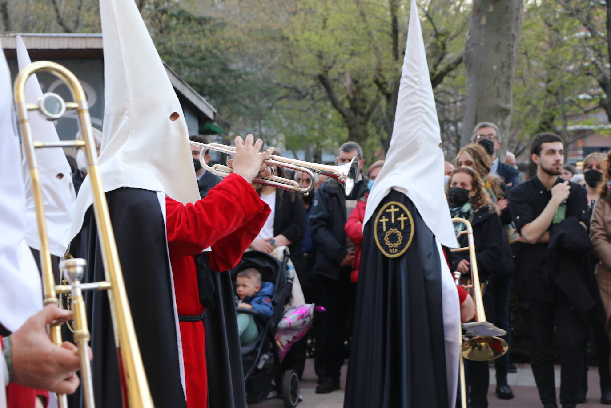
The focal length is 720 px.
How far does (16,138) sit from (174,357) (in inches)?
52.2

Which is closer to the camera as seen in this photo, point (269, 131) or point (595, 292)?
point (595, 292)

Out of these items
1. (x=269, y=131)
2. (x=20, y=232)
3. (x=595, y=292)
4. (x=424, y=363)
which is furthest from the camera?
(x=269, y=131)

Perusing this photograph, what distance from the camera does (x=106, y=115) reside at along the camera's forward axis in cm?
329

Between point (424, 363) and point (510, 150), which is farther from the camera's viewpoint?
point (510, 150)

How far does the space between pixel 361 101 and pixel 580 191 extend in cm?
2106

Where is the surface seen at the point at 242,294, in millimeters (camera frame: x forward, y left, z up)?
(6195, 539, -772)

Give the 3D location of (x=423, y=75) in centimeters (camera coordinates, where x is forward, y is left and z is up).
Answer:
(469, -77, 83)

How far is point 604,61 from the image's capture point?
65.1ft

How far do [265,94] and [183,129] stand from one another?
26590mm

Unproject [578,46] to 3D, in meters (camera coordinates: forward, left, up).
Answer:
(19.34, -7.31, 4.19)

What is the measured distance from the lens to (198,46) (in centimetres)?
2555

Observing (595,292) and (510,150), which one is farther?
(510,150)

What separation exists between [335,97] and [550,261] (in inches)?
822

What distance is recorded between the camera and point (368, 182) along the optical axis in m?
7.11

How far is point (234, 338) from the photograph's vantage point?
11.5 ft

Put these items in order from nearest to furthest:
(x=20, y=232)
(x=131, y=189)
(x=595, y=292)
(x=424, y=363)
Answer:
1. (x=20, y=232)
2. (x=131, y=189)
3. (x=424, y=363)
4. (x=595, y=292)

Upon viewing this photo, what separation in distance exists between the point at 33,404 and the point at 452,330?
9.16ft

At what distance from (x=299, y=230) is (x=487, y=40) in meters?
4.53

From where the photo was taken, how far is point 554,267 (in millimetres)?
5883

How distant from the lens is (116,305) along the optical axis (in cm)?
179

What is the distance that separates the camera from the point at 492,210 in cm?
592

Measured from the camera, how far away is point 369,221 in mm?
4691
